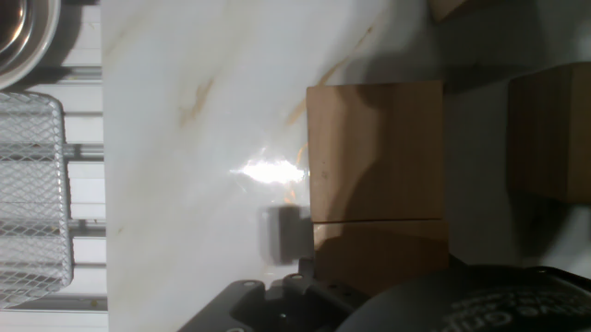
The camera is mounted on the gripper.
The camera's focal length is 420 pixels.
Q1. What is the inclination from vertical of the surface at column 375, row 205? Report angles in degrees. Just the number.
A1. 90

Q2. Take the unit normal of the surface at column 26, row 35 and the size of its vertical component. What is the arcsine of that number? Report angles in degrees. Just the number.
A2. 83

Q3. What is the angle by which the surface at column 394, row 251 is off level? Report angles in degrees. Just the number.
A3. 4

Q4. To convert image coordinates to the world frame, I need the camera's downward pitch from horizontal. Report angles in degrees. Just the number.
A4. 85

